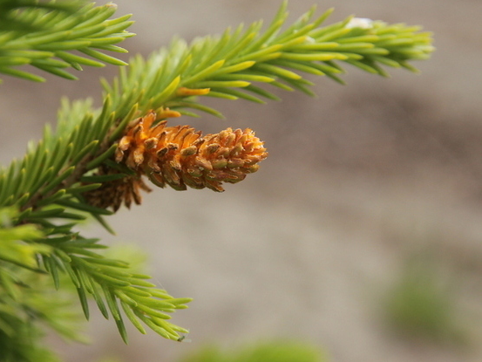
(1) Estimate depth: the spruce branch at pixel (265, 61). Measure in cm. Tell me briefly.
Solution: Looks like 17.6 cm.
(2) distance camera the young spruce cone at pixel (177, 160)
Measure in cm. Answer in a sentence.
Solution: It's about 15.8 cm away.
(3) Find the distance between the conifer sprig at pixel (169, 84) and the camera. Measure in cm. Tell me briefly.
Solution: Estimated at 17.4 cm.
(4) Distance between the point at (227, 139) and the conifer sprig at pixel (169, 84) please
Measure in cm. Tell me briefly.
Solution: Approximately 2.4 cm.
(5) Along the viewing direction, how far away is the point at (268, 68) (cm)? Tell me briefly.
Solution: Looks like 17.5 cm.
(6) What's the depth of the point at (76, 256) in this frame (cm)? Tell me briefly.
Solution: Looks like 16.2 cm.
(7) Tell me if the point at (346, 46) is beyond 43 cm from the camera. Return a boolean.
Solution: False
